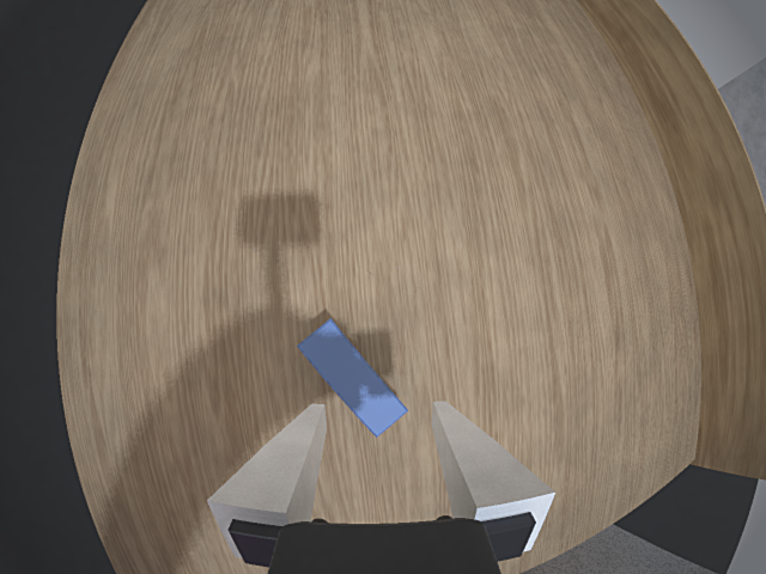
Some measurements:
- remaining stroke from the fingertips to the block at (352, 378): 5.9 cm
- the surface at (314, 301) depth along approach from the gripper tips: 10.1 cm
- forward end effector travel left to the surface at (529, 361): 11.2 cm
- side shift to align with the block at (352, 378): left: 1.8 cm
